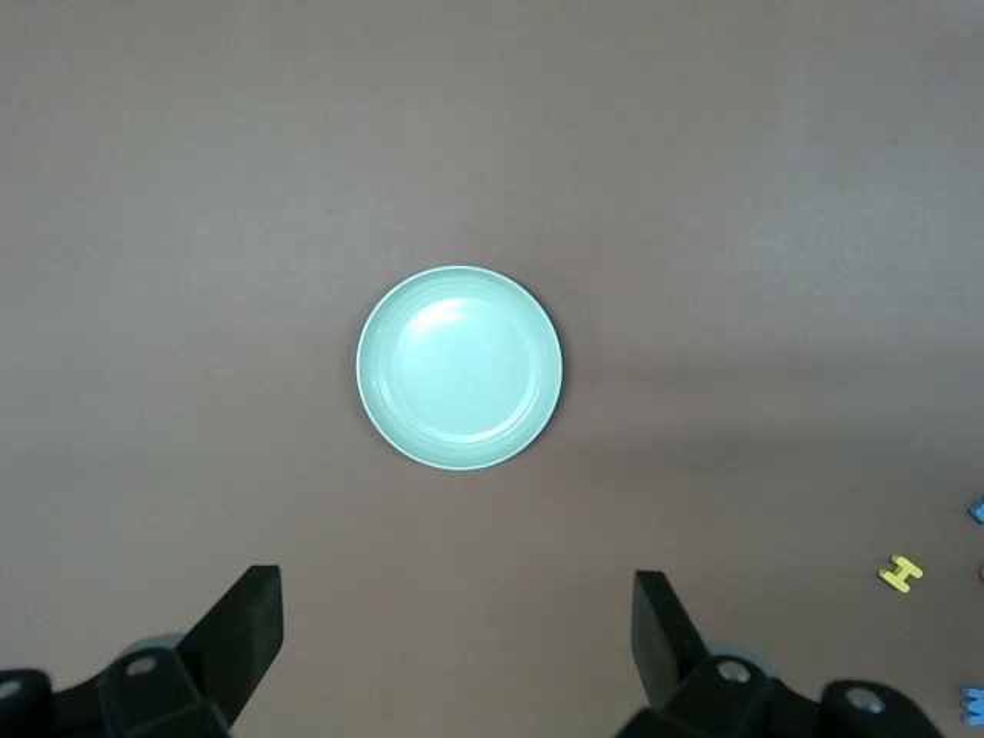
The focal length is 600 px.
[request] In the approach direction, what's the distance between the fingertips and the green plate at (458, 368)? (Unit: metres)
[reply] ~0.439m
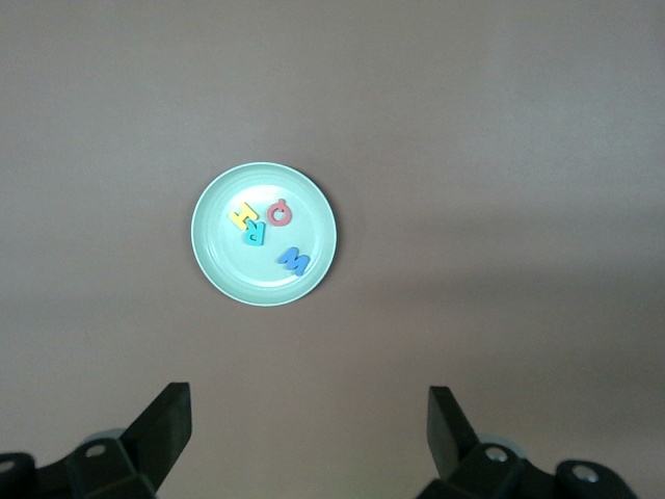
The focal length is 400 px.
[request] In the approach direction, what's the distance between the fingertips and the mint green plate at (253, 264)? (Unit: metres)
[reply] ~0.419m
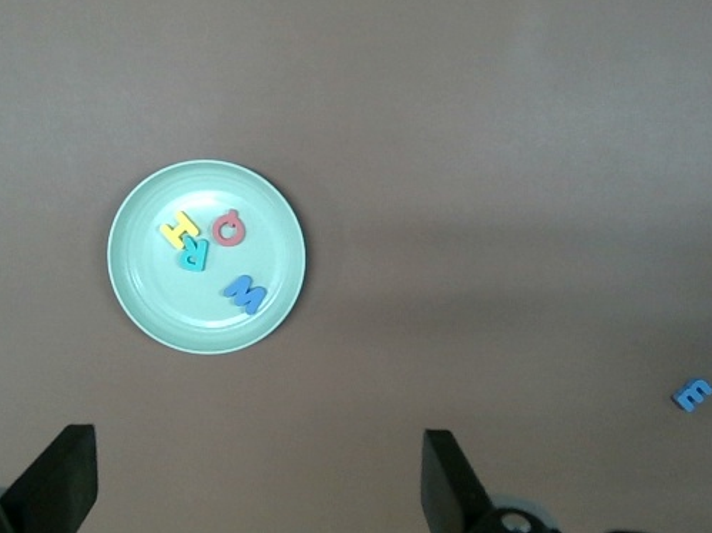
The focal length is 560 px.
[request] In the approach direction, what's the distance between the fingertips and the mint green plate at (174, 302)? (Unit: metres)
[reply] ~0.419m
